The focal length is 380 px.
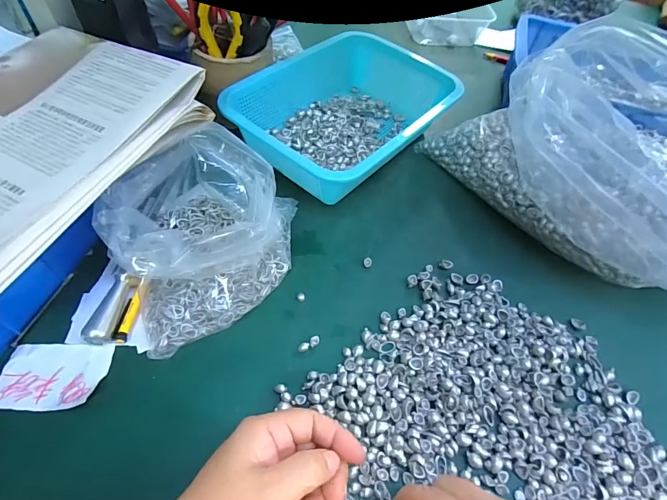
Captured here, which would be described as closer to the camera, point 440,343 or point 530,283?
point 440,343

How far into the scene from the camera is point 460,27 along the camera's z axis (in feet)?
2.41

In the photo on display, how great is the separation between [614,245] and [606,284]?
69 millimetres

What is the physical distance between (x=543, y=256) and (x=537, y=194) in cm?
7.6

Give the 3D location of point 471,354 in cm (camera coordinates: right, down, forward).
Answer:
(12.4, 9.4, 34.2)

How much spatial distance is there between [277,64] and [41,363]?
0.39m

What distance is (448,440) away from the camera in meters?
0.30

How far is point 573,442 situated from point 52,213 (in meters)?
0.43

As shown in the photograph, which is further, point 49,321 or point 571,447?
point 49,321

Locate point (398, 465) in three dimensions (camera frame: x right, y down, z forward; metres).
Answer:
(0.048, 0.162, 0.287)

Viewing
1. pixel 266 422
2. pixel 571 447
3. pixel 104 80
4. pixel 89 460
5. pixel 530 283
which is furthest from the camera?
pixel 530 283

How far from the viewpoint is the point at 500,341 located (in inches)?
13.91

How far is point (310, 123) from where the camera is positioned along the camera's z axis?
1.655 ft

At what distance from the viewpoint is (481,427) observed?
0.31 metres

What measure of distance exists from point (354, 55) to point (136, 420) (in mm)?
501

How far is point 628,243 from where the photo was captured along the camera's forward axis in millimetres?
354

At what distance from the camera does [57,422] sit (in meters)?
0.28

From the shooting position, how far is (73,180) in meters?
0.28

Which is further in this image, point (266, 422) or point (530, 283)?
point (530, 283)

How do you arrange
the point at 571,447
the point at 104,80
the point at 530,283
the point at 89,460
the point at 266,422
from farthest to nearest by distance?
1. the point at 530,283
2. the point at 104,80
3. the point at 571,447
4. the point at 89,460
5. the point at 266,422

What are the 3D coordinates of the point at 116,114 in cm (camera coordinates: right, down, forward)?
(-18.1, -11.3, 32.0)

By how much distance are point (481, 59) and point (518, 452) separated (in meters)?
0.63

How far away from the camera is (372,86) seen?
56.1 centimetres
